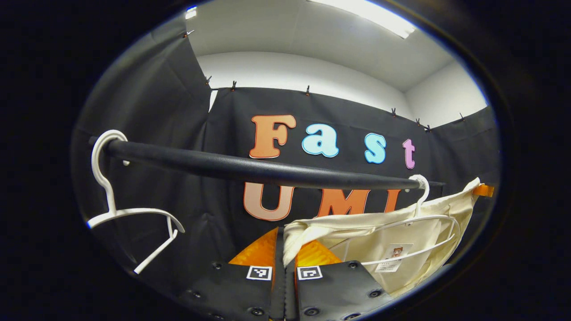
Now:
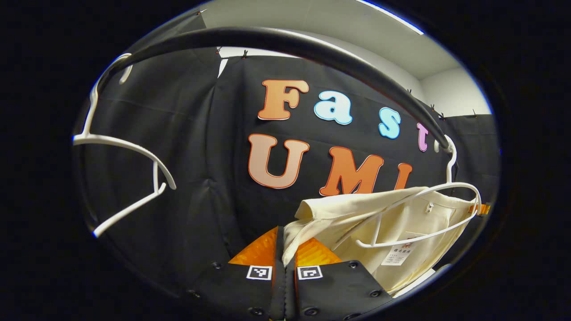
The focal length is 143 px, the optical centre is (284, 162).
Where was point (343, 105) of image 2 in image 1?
[330, 137]
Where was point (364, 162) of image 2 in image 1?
[352, 190]
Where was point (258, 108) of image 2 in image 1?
[249, 146]
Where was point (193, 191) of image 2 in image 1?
[193, 224]
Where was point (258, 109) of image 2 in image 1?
[249, 147]
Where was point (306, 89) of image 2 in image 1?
[293, 124]
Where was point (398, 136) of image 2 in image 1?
[384, 160]
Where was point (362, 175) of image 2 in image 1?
[352, 202]
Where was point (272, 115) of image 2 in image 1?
[263, 153]
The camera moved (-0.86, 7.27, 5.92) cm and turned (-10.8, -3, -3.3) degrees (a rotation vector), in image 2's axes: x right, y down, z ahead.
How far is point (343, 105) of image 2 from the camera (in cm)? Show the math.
In image 1: (330, 137)
Lens distortion: too large to triangulate
Estimated depth: about 78.1 cm
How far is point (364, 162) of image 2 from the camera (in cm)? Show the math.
In image 1: (352, 190)
Lens distortion: too large to triangulate
Estimated depth: about 76.5 cm
